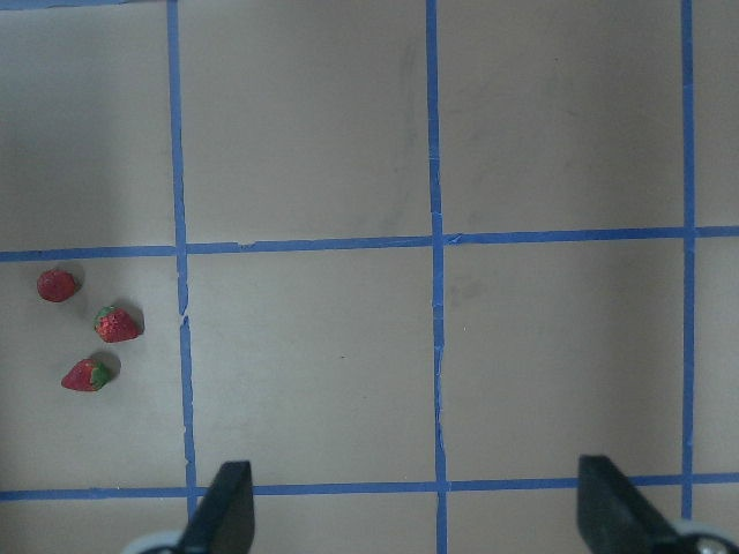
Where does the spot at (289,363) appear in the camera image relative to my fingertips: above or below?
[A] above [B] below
[A]
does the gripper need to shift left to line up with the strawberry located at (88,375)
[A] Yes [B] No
[A]
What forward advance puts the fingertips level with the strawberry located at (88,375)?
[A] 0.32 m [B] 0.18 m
[A]
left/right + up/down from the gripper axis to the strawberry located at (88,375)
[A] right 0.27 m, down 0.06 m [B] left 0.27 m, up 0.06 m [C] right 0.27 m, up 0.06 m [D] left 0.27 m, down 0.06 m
[D]
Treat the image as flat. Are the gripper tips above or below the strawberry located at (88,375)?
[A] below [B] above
[A]
